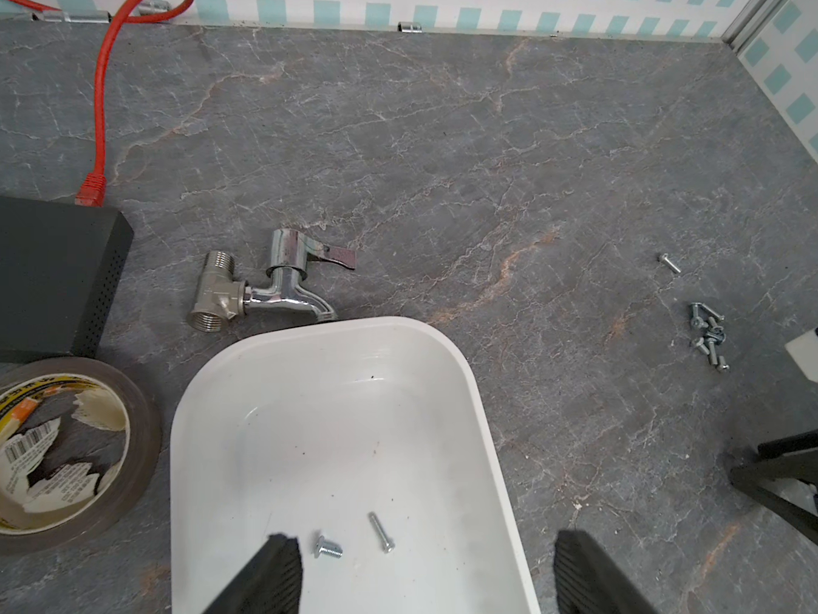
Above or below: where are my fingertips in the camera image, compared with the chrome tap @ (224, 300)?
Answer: below
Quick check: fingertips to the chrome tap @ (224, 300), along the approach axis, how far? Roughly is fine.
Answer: 19 cm
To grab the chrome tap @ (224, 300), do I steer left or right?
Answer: left
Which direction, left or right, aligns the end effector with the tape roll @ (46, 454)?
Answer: left
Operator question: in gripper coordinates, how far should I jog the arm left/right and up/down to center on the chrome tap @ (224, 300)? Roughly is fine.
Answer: 13 cm left, 2 cm down
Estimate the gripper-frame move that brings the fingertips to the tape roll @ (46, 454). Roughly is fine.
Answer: 22 cm left, 8 cm down, 12 cm forward
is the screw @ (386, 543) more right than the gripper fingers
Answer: nope
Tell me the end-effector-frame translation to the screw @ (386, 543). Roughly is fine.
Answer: 2 cm left, 14 cm down, 11 cm forward
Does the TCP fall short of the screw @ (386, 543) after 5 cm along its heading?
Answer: yep
